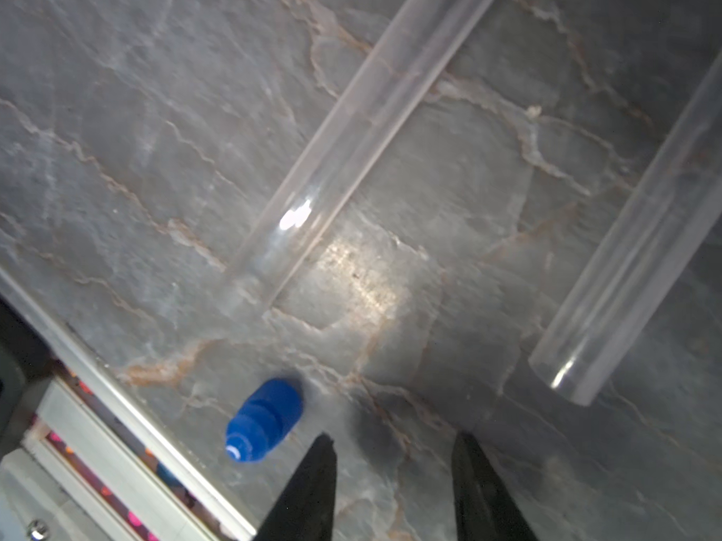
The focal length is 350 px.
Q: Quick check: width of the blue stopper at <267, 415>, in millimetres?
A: Something like 14 millimetres.
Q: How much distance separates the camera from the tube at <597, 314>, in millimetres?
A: I'd estimate 86 millimetres.
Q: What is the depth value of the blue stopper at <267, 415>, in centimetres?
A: Somewhere near 10.0 centimetres.
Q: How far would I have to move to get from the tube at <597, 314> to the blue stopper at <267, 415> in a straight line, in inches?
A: My estimate is 3.6 inches.
